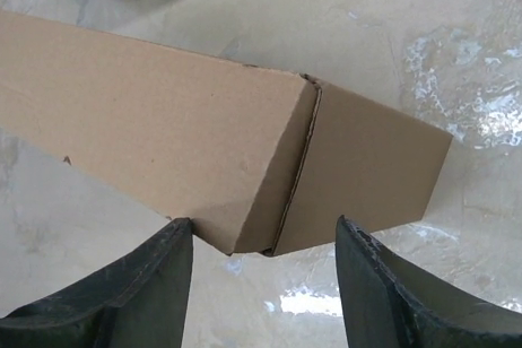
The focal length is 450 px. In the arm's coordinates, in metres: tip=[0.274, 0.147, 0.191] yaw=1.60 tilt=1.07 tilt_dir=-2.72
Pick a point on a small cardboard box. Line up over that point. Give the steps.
Small cardboard box: pixel (251, 150)
Spot straight below the gripper: (265, 227)
Gap right in the picture ≈ -0.001 m
Gap up in the picture ≈ 0.026 m
Picture right, in the arm's axes = (cos(yaw), sin(yaw)) = (cos(1.60), sin(1.60)) = (-0.029, 1.000)
Picture up, in the arm's axes = (-sin(yaw), cos(yaw)) = (-1.000, -0.029)
Move = gap right × picture right + gap up × picture up = -0.001 × (-0.029, 1.000) + 0.026 × (-1.000, -0.029) = (-0.026, -0.002) m
Goal = tip + move = (0.274, 0.147) + (-0.026, -0.002) = (0.248, 0.145) m
Distance to move = √((-0.026)² + (-0.002)²) = 0.026 m
Lined up before moving (within 0.02 m)? 0.026 ≥ 0.02, so no
